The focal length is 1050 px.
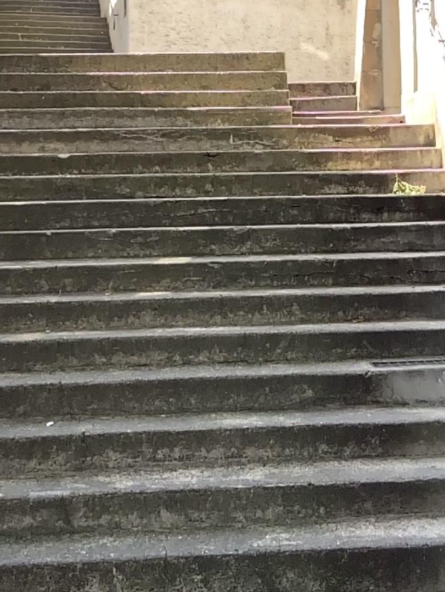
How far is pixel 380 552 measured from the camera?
393cm

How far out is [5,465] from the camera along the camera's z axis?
446cm

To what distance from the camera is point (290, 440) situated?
459cm

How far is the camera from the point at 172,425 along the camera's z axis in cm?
465

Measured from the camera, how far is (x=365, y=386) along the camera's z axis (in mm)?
4850
